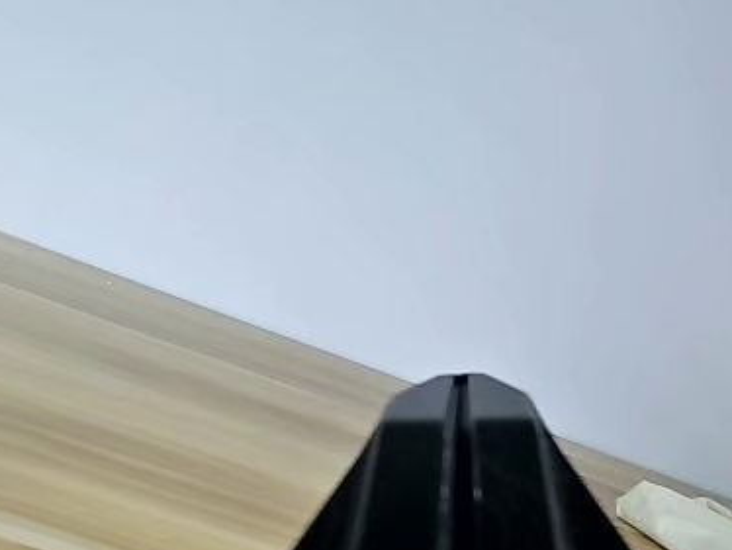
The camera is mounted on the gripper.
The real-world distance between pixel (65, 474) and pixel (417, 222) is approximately 0.42 meters.
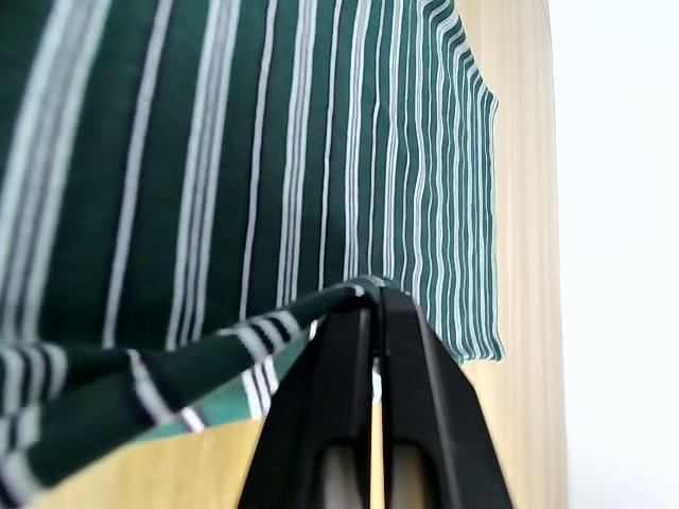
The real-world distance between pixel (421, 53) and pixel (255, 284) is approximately 0.22 meters.
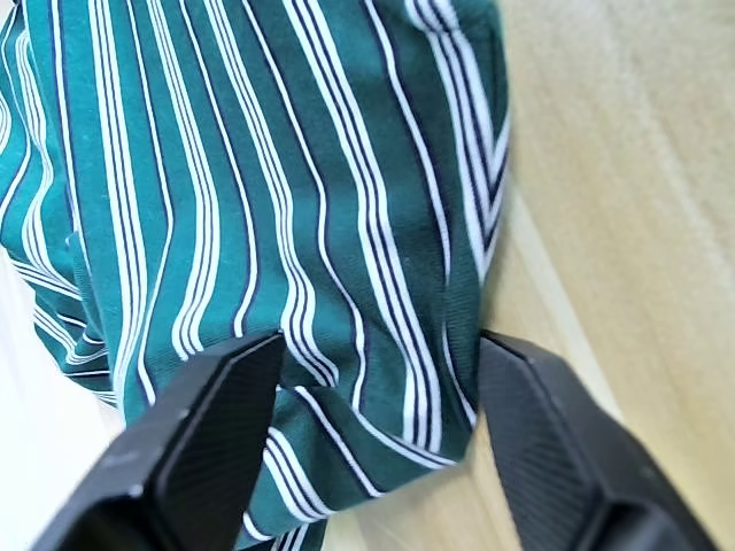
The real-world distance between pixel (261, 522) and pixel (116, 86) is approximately 0.17 meters.
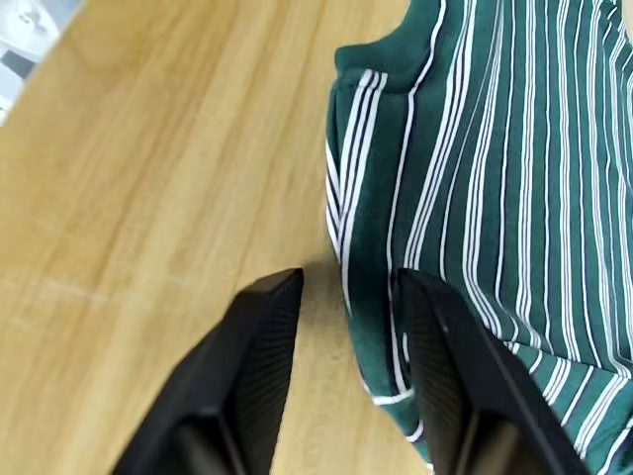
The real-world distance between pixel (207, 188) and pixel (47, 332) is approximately 0.06 meters.
